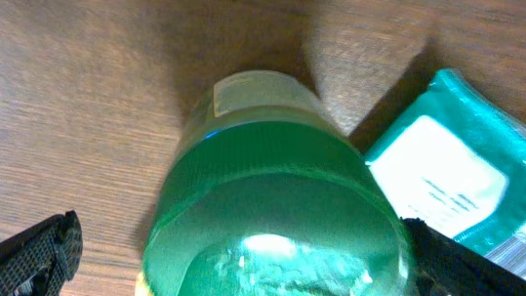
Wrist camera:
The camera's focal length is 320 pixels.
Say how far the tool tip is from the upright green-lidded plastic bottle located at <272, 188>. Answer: about 3 cm
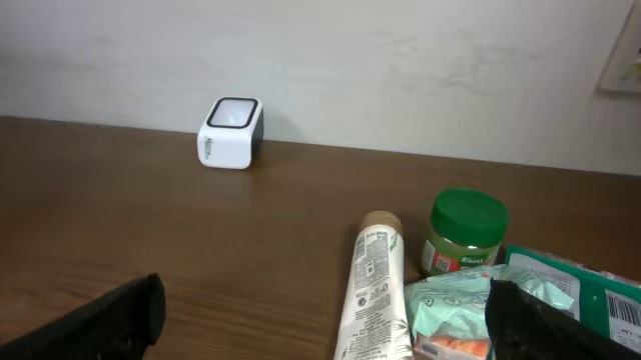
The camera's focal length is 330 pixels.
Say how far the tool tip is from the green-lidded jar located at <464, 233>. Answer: about 23 cm
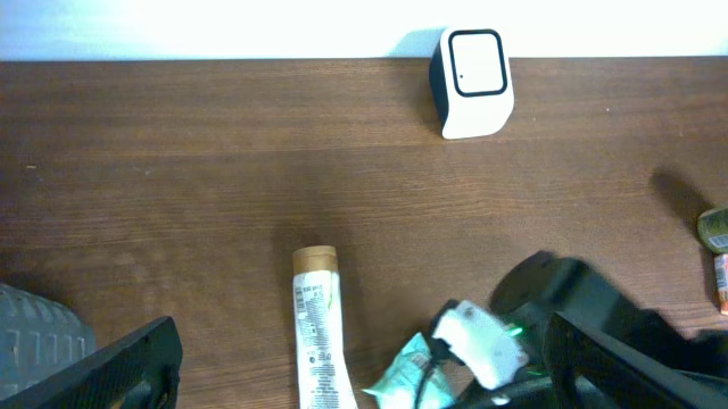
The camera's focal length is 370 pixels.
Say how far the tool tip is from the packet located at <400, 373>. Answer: about 30 cm
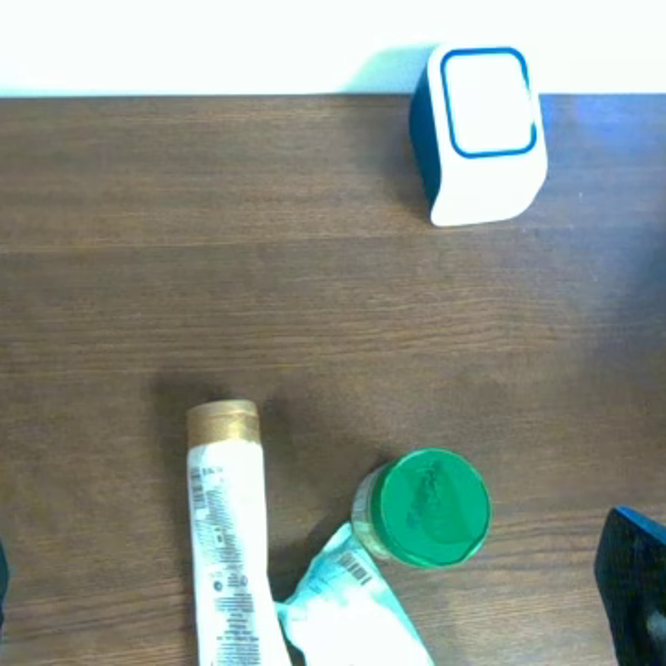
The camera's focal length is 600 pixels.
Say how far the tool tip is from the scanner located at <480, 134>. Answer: about 43 cm
